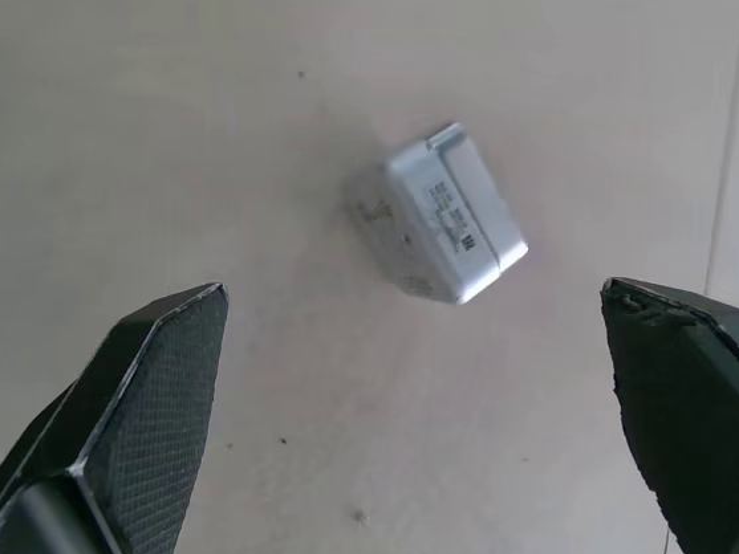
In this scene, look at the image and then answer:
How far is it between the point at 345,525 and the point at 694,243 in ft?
0.54

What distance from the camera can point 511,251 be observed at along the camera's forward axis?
0.13m

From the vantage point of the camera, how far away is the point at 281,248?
14.5cm

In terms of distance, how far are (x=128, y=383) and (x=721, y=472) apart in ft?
0.24

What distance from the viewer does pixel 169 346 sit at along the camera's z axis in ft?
0.24

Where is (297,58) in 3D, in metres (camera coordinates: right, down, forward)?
(-0.020, -0.062, 0.146)

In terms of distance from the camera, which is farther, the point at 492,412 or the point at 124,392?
the point at 492,412

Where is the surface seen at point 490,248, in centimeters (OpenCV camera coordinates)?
(3.0, -0.7, 13.1)

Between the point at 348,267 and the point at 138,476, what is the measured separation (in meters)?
0.10

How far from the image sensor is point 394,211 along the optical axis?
130 millimetres

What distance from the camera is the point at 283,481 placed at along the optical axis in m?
0.15

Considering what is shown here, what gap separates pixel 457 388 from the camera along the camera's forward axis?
16.4 centimetres

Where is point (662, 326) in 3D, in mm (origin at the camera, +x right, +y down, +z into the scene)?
(43, 7, 78)

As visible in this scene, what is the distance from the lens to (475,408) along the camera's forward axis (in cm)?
16.5

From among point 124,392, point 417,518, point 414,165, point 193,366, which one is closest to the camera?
point 124,392

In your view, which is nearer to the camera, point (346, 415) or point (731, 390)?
point (731, 390)

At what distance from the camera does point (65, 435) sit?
5.8 cm

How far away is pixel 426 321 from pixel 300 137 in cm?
6.6

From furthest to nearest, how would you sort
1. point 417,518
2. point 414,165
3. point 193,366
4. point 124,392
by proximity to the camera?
point 417,518 > point 414,165 > point 193,366 > point 124,392

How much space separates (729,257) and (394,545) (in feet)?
0.55

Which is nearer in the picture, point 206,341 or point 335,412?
point 206,341

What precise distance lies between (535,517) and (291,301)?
0.347ft

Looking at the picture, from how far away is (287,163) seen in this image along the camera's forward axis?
0.477ft
